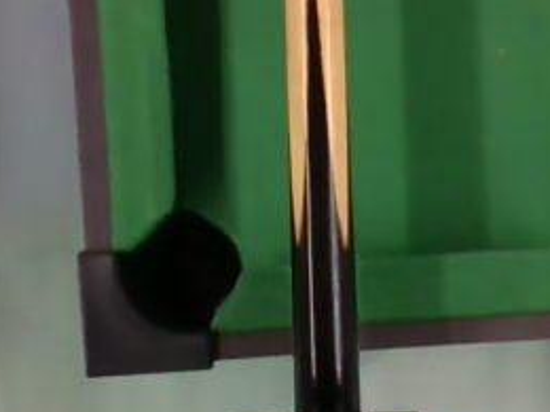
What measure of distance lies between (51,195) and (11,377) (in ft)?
0.237

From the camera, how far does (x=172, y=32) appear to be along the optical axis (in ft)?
1.010

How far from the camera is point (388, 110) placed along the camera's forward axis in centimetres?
30.7

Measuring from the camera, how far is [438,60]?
12.03 inches

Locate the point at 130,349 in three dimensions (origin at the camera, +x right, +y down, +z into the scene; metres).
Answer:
(-0.044, 0.044, 0.297)

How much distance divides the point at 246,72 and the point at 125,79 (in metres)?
0.039

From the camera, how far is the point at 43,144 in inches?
14.57

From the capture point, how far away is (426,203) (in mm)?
308

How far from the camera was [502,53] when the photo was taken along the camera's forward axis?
0.304 metres

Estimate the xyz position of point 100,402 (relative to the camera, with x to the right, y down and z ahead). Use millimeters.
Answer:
(-67, 76, 377)

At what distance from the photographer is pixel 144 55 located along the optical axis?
0.294 meters

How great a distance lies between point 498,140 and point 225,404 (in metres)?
0.151

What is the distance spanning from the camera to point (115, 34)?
293 millimetres

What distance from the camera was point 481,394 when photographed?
1.211 feet

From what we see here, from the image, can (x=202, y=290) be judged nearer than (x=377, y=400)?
Yes

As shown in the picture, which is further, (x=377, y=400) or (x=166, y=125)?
(x=377, y=400)

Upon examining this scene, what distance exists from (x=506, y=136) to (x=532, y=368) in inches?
4.28

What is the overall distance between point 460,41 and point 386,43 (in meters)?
0.024

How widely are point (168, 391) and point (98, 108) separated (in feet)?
0.427

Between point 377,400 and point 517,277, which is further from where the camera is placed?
point 377,400

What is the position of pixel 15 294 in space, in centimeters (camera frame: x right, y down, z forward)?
(-9.9, 3.4, 37.5)
